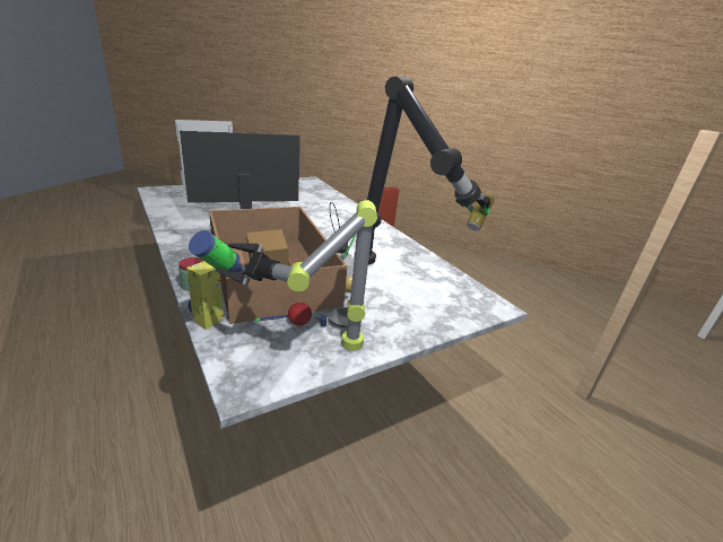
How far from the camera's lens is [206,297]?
1.23m

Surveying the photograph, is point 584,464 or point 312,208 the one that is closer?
point 584,464

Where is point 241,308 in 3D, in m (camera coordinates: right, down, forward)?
(-0.390, 0.123, 1.299)

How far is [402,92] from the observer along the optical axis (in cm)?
139.5

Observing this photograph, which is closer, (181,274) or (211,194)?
(181,274)

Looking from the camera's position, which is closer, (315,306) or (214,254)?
(214,254)

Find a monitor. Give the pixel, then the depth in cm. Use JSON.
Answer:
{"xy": [240, 167], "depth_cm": 183.8}

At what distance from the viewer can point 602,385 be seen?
214.3 centimetres

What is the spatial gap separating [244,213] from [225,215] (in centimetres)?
8.1

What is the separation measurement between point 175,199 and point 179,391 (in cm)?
106.4

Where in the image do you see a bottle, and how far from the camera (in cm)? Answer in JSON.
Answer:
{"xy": [215, 252], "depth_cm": 104.5}

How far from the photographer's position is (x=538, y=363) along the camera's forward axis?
225.7 cm

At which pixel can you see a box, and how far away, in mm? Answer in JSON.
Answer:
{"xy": [205, 295], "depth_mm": 1219}

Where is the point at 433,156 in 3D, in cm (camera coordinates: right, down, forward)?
(22.3, -35.6, 124.4)

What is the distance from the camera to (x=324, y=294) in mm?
1403

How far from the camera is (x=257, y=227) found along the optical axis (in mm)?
1814

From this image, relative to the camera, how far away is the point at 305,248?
5.987 ft

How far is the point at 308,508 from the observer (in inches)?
55.80

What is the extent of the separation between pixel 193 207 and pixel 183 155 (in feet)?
1.59

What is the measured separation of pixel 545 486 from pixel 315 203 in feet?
5.93
